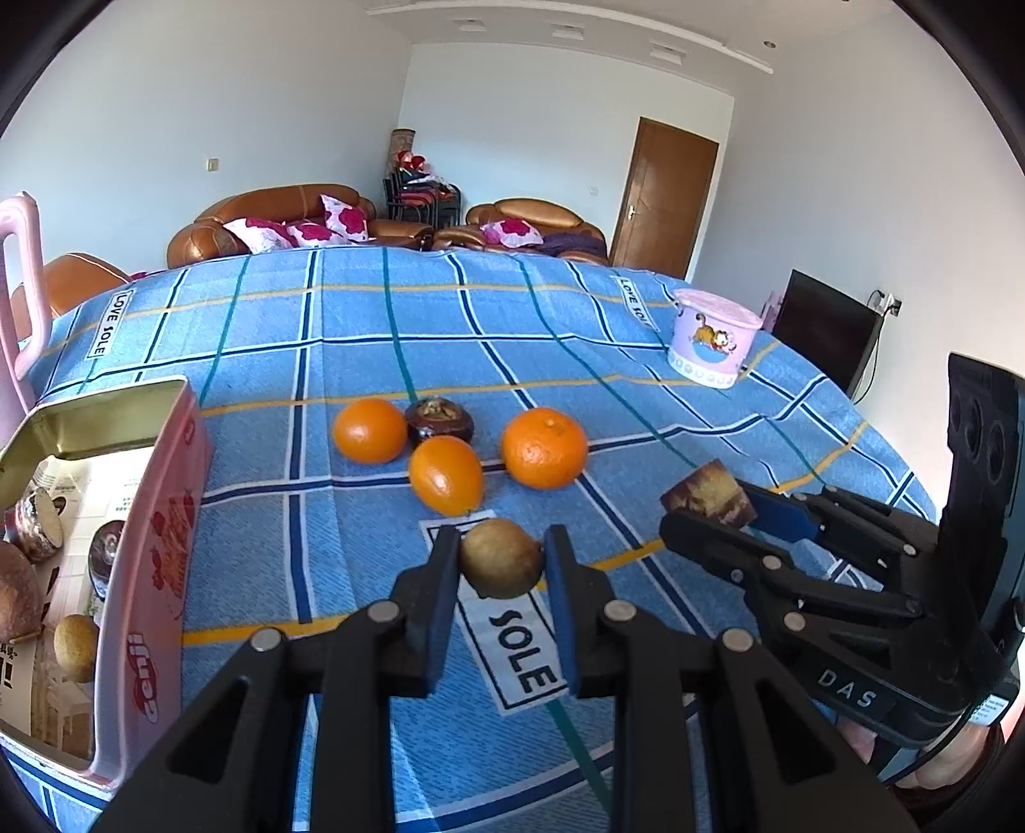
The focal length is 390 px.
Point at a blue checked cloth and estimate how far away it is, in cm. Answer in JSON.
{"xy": [304, 536], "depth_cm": 15.5}
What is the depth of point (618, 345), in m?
0.41
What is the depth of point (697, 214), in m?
3.33
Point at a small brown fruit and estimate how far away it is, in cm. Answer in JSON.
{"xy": [500, 559], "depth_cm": 10.6}
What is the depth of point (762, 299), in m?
2.57
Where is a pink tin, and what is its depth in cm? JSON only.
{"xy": [713, 334], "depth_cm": 34.3}
